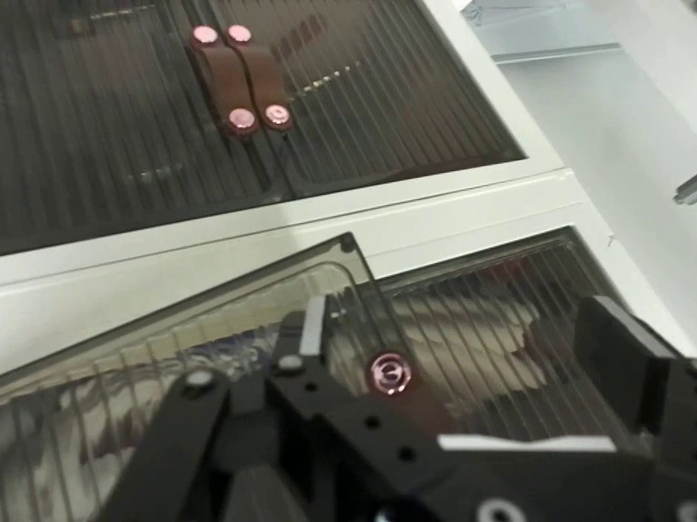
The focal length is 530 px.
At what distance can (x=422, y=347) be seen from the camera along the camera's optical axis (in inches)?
12.57

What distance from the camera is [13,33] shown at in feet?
1.122

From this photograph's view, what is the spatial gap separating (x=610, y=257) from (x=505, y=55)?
833mm

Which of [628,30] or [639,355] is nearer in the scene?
[639,355]

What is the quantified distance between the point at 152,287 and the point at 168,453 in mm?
202

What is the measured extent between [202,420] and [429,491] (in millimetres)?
46

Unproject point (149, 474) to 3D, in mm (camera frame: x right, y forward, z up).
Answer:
(-32, 87, -35)

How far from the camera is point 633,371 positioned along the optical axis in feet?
0.441

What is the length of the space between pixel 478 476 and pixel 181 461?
4.8 cm

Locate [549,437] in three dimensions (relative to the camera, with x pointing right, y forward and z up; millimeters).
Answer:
(121, 320, -107)

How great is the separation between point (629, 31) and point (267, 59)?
51.8 cm

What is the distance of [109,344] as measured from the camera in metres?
0.262

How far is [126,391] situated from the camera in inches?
10.54

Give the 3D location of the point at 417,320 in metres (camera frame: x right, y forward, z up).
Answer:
(0.042, 0.326, -0.036)

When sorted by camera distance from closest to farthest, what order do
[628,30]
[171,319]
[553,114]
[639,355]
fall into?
[639,355], [171,319], [628,30], [553,114]

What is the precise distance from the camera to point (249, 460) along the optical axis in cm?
11.4

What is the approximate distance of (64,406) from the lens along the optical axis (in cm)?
26.0

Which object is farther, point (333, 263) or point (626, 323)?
point (333, 263)

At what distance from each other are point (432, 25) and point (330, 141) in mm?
186

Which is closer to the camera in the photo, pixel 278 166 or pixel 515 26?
pixel 278 166

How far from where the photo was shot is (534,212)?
38.9 centimetres

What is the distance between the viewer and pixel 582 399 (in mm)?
337

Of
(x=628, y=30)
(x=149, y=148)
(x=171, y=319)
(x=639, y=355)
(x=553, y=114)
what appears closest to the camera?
(x=639, y=355)
